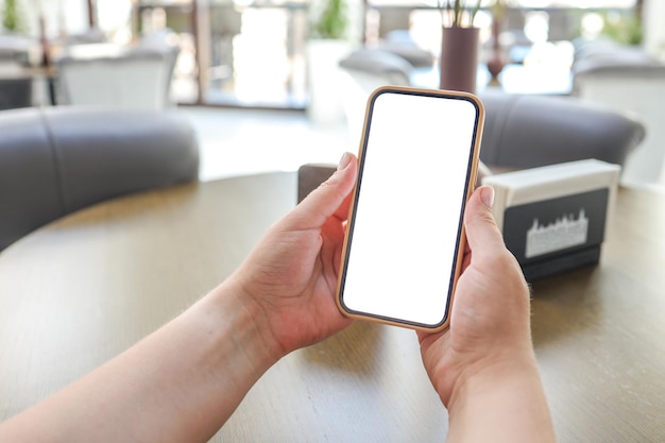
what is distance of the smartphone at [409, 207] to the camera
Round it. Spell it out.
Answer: Sixty-five centimetres
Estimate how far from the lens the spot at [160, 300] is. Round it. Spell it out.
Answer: Seventy-seven centimetres
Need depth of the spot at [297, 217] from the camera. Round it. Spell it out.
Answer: Sixty-four centimetres
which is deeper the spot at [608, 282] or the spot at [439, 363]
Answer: The spot at [608, 282]
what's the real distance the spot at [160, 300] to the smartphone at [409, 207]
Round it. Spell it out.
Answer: Twenty-two centimetres
